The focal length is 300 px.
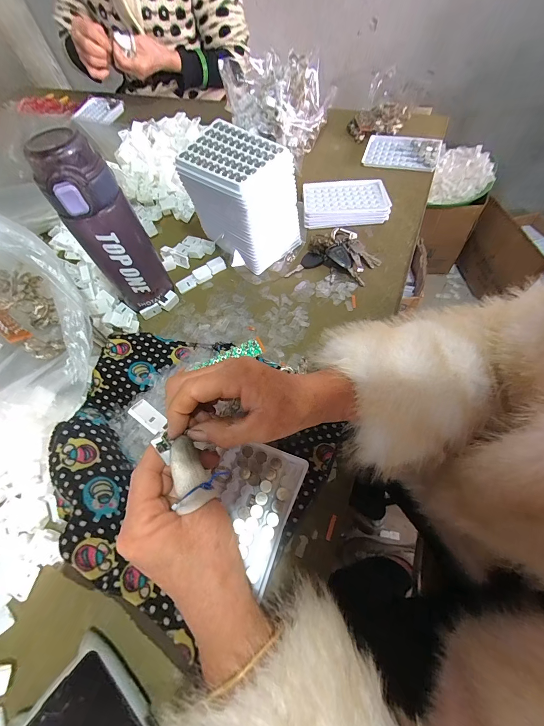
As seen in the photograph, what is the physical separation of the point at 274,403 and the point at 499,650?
23.1cm

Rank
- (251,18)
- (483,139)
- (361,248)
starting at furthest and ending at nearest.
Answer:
(483,139) → (251,18) → (361,248)

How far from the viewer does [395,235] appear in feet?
1.488

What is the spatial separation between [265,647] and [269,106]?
71.4cm

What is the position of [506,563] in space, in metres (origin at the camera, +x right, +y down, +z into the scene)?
(0.188, 0.161, 0.240)

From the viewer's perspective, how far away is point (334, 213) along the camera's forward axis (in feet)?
1.496

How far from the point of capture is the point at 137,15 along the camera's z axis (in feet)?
2.413

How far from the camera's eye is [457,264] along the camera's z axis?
1237mm

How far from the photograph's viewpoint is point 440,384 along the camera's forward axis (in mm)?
259

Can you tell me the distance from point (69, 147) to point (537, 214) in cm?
164.3

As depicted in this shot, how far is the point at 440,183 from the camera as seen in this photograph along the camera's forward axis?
41.15 inches

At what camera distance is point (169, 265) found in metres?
0.471

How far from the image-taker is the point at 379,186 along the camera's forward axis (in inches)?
19.13

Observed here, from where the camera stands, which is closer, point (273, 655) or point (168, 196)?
point (273, 655)

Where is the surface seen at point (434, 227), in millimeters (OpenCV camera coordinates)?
(592, -495, 1089)

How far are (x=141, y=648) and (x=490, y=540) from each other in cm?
30.3

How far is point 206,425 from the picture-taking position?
9.01 inches

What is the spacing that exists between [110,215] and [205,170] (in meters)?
0.125

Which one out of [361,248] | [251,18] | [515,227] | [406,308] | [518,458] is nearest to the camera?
[518,458]

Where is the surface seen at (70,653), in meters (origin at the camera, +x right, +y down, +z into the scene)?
(-0.170, 0.245, 0.252)

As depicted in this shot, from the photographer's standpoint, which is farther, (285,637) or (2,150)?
(2,150)

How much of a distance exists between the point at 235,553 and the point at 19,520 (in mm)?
245

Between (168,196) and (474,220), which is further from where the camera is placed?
(474,220)
